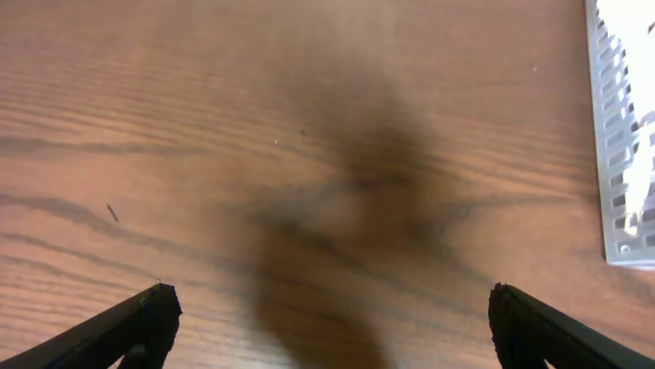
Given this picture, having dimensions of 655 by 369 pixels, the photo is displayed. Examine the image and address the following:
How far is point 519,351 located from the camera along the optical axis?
0.08 meters

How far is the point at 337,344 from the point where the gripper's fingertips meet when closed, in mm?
111

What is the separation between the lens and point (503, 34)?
25.5 cm

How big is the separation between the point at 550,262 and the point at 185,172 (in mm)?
240

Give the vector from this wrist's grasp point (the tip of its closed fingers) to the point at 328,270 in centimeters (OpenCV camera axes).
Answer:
(0.0, 1.8, 10.8)

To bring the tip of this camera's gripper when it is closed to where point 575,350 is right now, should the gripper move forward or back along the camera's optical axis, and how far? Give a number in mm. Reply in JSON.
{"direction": "back", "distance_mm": 33}

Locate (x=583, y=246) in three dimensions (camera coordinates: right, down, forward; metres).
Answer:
(0.157, 0.038, 0.204)

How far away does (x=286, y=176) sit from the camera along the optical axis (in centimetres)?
22.2

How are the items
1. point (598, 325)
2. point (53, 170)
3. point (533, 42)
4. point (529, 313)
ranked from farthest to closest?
point (533, 42)
point (53, 170)
point (598, 325)
point (529, 313)

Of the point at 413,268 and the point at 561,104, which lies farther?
the point at 561,104

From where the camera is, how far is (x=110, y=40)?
0.854 ft

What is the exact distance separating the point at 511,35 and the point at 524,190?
126 mm

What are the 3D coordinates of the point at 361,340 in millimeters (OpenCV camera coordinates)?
(18, 89, 190)

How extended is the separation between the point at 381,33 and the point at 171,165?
0.603 ft

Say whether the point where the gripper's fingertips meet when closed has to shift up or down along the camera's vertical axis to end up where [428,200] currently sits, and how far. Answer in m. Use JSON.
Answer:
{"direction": "up", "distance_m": 0.024}

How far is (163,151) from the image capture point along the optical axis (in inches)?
9.03

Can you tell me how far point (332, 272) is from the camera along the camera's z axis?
203mm

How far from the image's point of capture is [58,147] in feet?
0.76

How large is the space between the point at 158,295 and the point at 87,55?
0.26 meters

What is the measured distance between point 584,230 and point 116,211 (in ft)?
0.99

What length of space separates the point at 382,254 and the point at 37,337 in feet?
0.69

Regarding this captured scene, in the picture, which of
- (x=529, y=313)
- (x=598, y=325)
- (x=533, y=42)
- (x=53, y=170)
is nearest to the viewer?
(x=529, y=313)

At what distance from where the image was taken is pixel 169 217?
21.5 centimetres

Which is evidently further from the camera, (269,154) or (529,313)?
(269,154)

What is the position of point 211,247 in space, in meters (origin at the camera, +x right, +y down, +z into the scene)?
(-0.075, 0.039, 0.208)

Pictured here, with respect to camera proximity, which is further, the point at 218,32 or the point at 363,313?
the point at 218,32

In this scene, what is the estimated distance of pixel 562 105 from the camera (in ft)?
0.77
